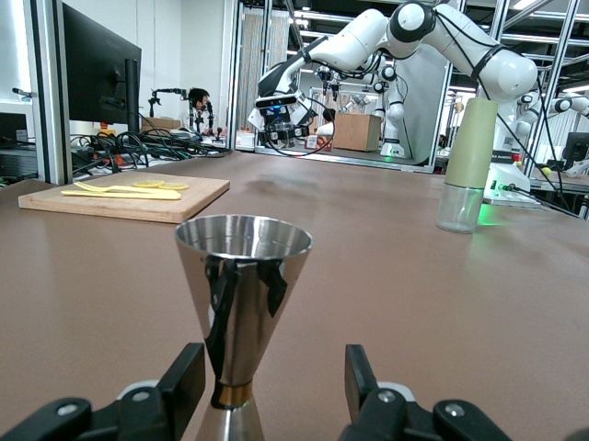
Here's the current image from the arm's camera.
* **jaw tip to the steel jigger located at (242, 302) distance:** 3 in
